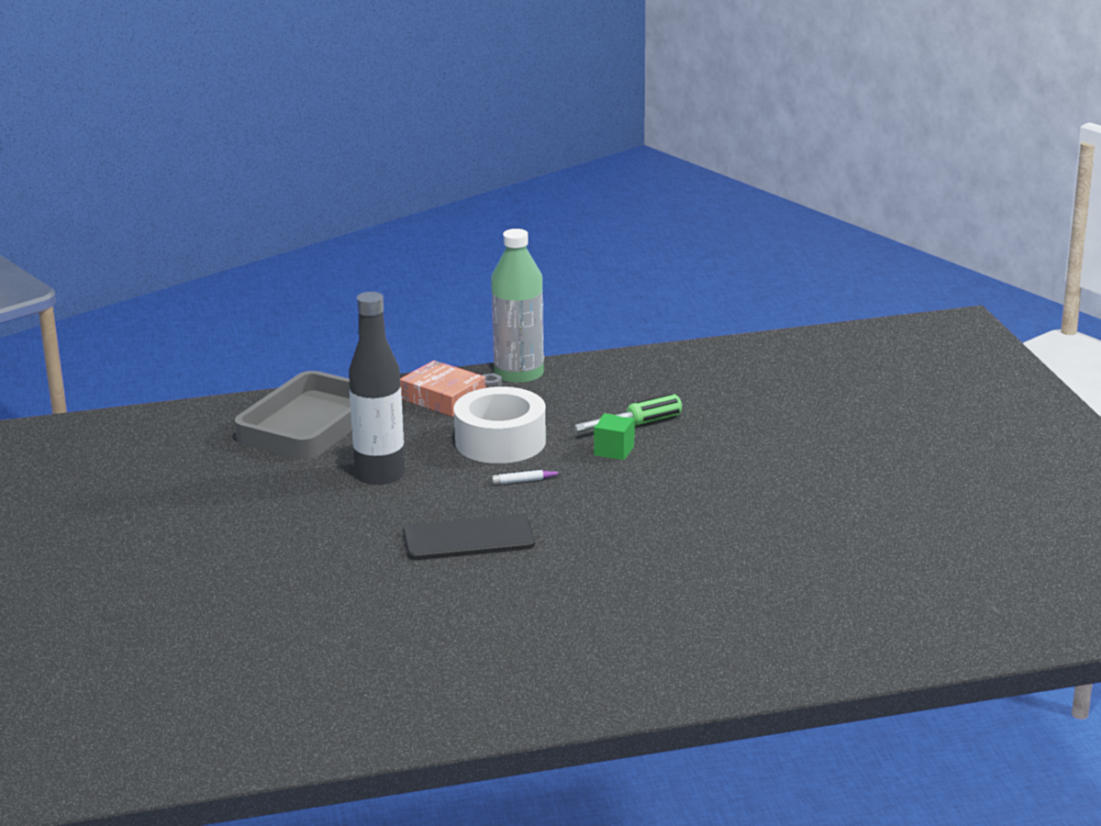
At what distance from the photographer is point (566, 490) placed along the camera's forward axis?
248.1cm

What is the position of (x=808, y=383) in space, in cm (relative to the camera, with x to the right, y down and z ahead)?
(33.6, -3.9, 272.9)

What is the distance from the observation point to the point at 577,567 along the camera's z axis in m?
2.324

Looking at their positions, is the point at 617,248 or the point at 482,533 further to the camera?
the point at 617,248

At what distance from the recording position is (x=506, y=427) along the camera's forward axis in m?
2.524

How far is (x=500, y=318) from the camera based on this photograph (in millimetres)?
2710

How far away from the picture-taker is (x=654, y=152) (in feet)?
19.752

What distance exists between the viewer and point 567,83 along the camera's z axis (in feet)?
19.064

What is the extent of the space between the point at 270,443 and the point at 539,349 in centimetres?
38.7

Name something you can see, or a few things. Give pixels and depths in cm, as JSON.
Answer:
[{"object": "tray", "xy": [298, 417], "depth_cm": 265.6}]

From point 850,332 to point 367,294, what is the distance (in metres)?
0.760

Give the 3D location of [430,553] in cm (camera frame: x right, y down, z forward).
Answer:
(-13.4, 15.7, 234.2)

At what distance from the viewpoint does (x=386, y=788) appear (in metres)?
2.004

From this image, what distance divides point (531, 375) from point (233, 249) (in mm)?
2682

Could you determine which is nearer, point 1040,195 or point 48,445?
point 48,445

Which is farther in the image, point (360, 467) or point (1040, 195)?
point (1040, 195)

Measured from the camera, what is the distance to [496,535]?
237.3 cm

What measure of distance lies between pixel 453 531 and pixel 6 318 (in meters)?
1.858
